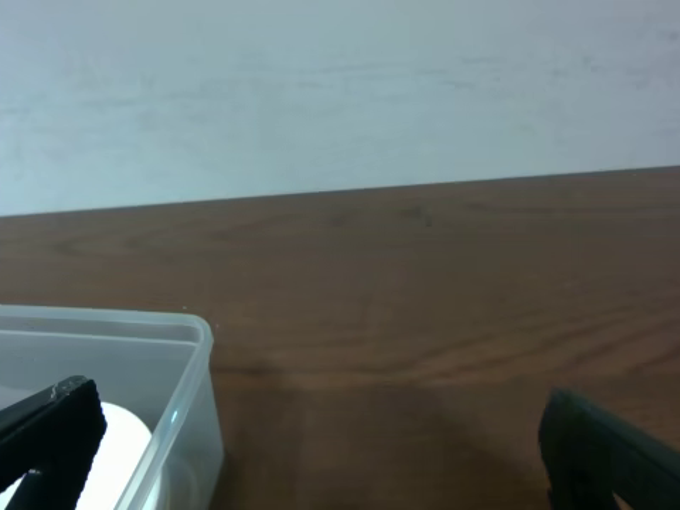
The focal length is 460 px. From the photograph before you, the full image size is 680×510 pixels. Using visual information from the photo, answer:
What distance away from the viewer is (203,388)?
23.0 centimetres

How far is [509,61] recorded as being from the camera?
53.3 cm

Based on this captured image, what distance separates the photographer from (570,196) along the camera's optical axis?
21.93 inches

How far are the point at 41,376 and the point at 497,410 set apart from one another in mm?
287

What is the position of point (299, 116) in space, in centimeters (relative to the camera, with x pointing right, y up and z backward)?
(-4.9, 16.7, -55.3)

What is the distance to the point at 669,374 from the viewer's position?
31.8 centimetres

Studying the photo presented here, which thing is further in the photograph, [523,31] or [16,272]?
[523,31]

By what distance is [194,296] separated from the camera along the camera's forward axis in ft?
1.394

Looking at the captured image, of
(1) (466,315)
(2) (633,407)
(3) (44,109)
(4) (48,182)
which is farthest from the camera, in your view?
(4) (48,182)

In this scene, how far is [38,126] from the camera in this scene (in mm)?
542

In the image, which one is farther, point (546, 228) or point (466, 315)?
point (546, 228)

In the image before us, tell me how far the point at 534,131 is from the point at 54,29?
1.877 ft

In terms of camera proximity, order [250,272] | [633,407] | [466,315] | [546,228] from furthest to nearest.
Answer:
[546,228] > [250,272] > [466,315] > [633,407]

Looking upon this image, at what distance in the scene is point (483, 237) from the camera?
487 millimetres

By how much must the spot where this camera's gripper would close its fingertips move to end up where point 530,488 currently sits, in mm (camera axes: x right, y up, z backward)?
(108, -92, -159)

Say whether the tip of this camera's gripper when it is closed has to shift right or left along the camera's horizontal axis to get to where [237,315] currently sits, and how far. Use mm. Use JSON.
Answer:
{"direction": "left", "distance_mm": 85}

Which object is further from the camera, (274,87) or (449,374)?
(274,87)

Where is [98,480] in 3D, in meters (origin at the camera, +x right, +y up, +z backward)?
(-0.110, -0.103, -0.202)

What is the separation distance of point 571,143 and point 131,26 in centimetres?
54.2

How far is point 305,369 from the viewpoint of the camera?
339mm

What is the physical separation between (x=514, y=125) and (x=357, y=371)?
15.63 inches

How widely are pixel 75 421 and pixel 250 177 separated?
0.528 m

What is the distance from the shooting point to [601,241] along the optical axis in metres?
0.466

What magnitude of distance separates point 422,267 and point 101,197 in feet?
1.424

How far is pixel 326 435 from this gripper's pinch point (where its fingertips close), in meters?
0.209

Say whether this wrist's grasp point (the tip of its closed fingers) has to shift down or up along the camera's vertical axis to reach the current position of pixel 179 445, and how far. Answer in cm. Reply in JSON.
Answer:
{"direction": "down", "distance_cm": 4.9}

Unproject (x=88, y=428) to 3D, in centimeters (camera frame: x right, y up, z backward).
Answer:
(-5.1, -3.5, -8.9)
